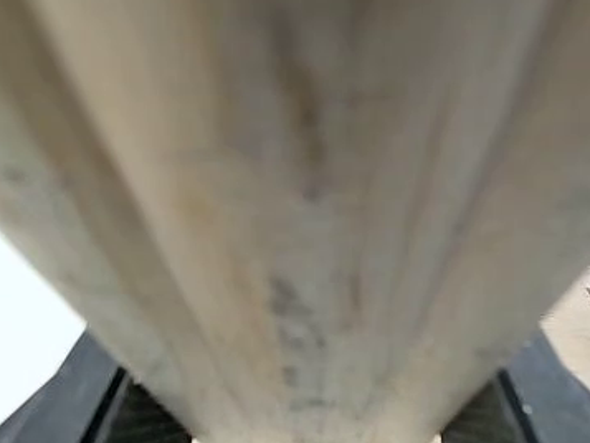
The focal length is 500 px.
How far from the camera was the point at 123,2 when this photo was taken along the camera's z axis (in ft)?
0.101

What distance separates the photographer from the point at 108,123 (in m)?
0.036

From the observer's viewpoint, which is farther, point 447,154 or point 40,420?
point 40,420

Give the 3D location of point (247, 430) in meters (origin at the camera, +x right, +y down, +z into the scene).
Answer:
(-0.007, 0.030, 0.069)

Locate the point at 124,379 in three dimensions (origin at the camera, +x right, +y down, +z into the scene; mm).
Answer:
(-21, 20, 63)

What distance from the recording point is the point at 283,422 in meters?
0.065

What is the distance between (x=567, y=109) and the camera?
0.034 m

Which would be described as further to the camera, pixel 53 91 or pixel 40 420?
pixel 40 420

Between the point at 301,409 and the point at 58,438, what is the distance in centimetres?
2.8

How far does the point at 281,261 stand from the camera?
0.044m

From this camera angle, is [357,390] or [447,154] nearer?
[447,154]

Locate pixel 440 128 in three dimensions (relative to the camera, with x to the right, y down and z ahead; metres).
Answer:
(0.010, -0.006, 0.035)

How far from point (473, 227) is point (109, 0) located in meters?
0.031

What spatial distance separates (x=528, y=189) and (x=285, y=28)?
2.2 cm

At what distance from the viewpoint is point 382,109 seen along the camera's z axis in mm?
34

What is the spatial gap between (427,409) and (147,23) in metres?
0.056

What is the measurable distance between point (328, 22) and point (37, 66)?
0.019m

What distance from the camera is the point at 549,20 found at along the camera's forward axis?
1.20 inches

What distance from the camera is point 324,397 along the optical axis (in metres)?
0.059

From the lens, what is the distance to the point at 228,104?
0.034 m
